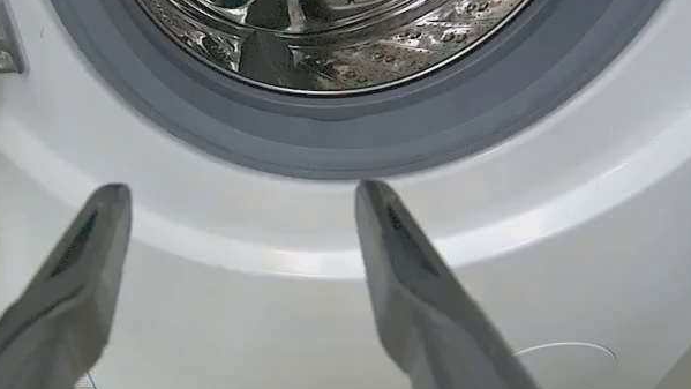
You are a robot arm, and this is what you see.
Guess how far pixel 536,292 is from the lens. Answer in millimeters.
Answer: Roughly 454 mm from the viewpoint.
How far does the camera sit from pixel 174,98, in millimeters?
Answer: Maybe 330 mm.
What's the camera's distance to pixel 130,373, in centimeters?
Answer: It's roughly 50.1 cm from the lens.
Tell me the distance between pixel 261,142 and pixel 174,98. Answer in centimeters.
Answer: ~6.2 cm
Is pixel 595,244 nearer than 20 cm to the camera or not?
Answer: Nope
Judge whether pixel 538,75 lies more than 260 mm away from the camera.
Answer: Yep
